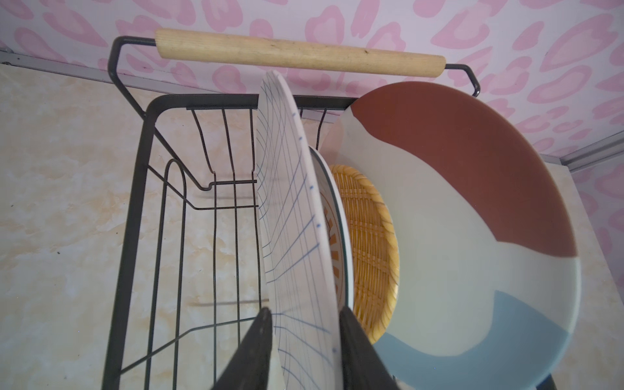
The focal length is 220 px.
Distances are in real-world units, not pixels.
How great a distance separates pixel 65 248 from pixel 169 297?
0.14 meters

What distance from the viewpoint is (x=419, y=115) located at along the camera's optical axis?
0.16 meters

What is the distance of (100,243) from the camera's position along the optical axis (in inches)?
11.02

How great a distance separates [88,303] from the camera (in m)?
0.26

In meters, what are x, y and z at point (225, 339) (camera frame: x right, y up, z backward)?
(-0.097, -0.168, -0.270)

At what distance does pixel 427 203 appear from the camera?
16.7 cm

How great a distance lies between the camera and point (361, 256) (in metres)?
0.20

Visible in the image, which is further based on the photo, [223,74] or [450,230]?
[223,74]

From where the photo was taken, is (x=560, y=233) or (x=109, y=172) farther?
(x=109, y=172)

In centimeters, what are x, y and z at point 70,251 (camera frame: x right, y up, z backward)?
(-29.0, -6.6, -27.1)

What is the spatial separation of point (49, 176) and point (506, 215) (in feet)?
1.62

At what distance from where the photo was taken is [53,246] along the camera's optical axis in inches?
10.62

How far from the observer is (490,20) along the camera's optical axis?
28.5cm

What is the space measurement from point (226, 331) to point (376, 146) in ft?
0.88

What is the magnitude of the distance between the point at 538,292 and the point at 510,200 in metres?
0.05

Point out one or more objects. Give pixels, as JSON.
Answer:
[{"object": "blue-gridded plate", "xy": [290, 209]}, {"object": "orange sunburst plate", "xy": [333, 235]}]

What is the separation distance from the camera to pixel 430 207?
0.17m

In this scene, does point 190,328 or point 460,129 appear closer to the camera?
point 460,129
